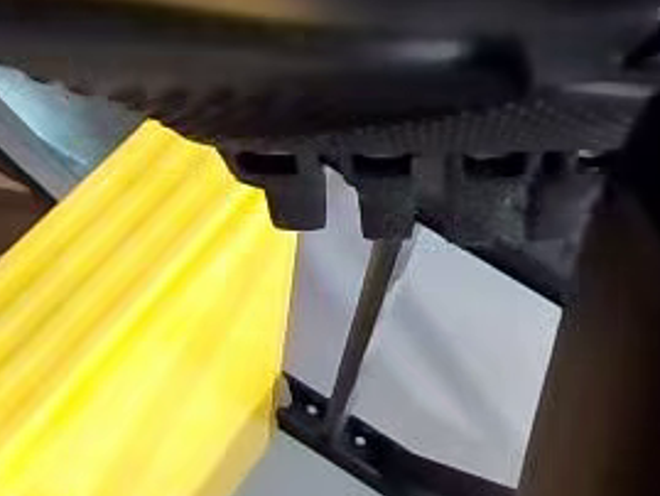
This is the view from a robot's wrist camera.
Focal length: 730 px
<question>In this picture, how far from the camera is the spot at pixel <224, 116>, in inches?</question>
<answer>About 3 in</answer>
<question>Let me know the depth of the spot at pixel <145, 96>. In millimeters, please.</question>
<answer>About 62 mm</answer>
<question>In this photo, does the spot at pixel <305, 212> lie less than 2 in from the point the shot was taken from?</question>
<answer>Nope</answer>
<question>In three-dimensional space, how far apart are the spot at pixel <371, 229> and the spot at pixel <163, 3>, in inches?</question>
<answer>About 3 in</answer>
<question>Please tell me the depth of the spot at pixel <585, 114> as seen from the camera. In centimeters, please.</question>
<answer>About 6 cm</answer>
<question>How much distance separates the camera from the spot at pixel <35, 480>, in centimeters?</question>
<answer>About 25 cm</answer>
